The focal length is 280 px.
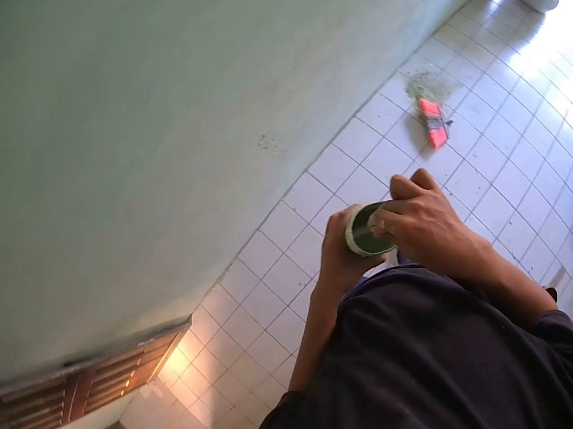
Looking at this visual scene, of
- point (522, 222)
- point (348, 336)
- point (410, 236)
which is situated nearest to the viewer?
point (410, 236)

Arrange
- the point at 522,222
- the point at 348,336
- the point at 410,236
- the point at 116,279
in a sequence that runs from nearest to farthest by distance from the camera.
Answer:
the point at 410,236, the point at 348,336, the point at 116,279, the point at 522,222

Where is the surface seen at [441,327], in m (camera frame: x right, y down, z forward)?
(0.169, 0.125, 0.253)

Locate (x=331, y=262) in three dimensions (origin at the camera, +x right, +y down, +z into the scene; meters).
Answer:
(0.073, 0.078, 0.444)

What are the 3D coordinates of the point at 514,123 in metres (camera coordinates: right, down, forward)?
(1.362, -0.593, 1.194)

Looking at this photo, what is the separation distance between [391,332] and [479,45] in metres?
2.08

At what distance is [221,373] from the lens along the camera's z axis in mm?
1601

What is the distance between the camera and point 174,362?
67.58 inches

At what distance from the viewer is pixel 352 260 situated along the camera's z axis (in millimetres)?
432

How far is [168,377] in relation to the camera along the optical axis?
1.74 metres

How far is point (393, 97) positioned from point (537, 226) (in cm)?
114.8

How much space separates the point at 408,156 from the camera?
139.3 cm

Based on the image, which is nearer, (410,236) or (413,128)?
(410,236)

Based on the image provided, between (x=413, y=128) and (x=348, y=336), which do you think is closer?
(x=348, y=336)

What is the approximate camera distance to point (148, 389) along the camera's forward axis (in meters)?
1.82

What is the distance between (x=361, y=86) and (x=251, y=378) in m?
1.85

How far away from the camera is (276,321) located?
151.8 cm

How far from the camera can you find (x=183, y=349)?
1.70 meters

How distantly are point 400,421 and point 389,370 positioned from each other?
0.07m

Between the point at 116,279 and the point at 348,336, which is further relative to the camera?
the point at 116,279

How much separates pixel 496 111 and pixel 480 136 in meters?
0.24

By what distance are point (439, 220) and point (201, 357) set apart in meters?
1.85

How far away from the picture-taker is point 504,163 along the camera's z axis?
47.25 inches
